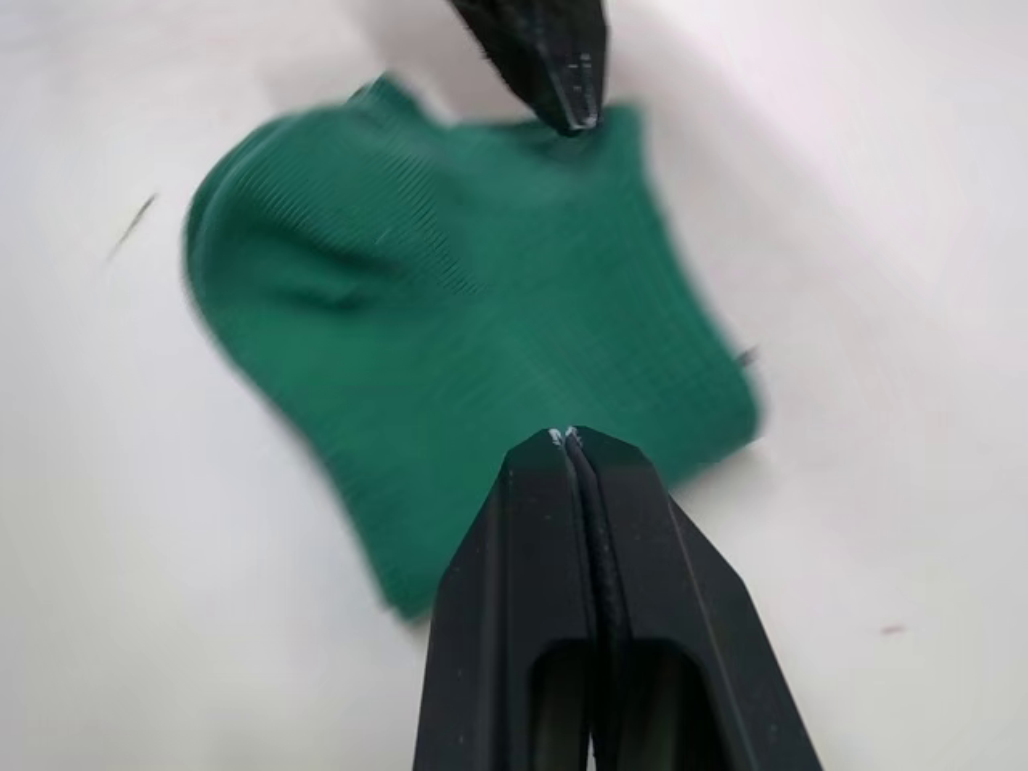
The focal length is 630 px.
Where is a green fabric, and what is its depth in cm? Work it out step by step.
Location: (437, 293)
Opposite edges: (277, 402), (655, 210)
Size in the image = sqrt((655 - 277)^2 + (402 - 210)^2) = 424 px
True size: about 9.6 cm
Depth = focal length * true size / size in the image = 630 * 9.6 / 424 = 14.3 cm
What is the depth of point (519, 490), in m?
0.073
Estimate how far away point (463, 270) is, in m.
0.142
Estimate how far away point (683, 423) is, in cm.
13.1
